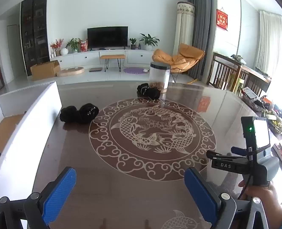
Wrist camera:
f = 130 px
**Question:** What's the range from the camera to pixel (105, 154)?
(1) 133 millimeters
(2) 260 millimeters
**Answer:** 2

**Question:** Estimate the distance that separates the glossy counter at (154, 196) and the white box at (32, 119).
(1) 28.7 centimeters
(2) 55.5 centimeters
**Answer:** 1

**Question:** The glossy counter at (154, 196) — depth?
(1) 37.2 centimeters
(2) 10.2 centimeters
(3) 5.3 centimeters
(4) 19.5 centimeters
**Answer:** 4

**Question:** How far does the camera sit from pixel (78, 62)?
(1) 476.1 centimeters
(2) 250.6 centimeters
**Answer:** 2

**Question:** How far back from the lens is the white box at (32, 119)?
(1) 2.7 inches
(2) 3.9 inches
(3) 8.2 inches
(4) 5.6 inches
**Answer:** 3

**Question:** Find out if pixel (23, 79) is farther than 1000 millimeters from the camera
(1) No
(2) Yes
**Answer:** 2

